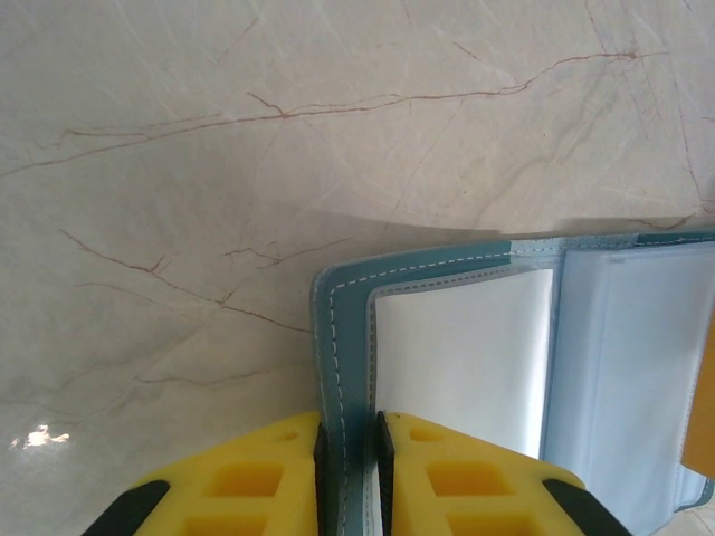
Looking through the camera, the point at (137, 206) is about 3.2 inches away.
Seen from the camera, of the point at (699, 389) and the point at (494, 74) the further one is the point at (699, 389).
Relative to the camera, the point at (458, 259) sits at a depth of 4.1 inches.
